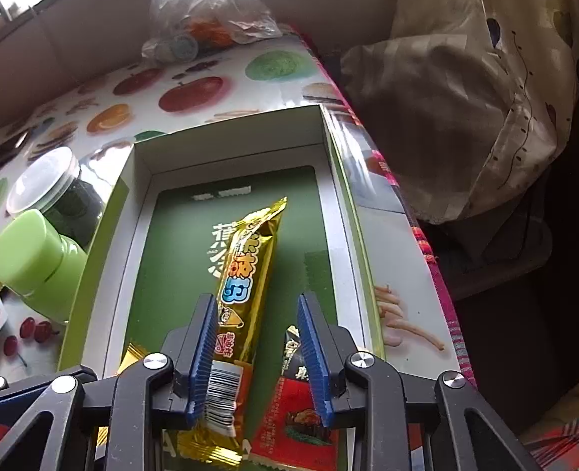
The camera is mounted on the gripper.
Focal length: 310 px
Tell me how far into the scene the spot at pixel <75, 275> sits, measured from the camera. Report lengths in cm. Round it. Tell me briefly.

Estimated at 15 centimeters.

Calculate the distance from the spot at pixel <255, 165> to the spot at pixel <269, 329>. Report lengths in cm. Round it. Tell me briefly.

Roughly 12 centimeters.

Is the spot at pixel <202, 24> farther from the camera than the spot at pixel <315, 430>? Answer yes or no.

yes

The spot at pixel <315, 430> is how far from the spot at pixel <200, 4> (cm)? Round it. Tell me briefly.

Around 46 centimeters.

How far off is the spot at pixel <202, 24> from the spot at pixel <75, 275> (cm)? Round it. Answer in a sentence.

I'd say 40 centimeters.

